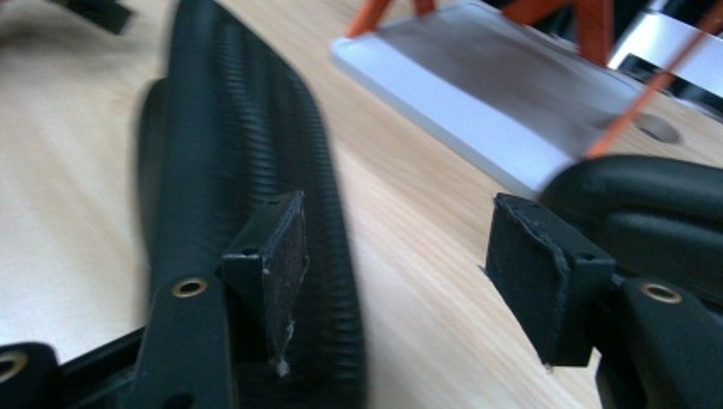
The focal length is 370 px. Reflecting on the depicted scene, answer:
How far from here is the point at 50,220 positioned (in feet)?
0.65

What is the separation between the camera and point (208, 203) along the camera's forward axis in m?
0.20

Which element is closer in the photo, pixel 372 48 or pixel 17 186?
pixel 17 186

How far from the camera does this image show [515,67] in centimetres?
38.6

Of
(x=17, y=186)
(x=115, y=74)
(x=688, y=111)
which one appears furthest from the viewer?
(x=688, y=111)

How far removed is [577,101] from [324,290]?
32.0 cm

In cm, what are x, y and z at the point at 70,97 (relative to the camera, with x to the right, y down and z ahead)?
(-20.4, -7.5, 25.9)

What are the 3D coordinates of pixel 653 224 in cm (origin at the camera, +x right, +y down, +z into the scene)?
(14.7, 1.0, 18.5)

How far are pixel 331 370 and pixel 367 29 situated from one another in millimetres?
317

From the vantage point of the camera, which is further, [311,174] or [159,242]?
[311,174]

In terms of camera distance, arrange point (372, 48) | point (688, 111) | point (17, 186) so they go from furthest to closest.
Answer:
1. point (688, 111)
2. point (372, 48)
3. point (17, 186)

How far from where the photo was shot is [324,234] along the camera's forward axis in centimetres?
21.7

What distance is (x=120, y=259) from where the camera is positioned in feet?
0.63

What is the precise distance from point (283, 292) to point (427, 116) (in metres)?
0.25

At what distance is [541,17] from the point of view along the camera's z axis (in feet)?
1.43

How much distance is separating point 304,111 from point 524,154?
0.576 feet

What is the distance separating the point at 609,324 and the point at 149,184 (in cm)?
22.5

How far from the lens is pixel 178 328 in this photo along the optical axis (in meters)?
0.06

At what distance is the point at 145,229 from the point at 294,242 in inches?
5.84

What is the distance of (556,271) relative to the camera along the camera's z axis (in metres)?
0.07

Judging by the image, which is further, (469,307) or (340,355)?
(469,307)

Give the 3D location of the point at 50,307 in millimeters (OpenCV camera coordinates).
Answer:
(-145, 49, 172)

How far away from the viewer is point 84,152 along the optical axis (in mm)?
232
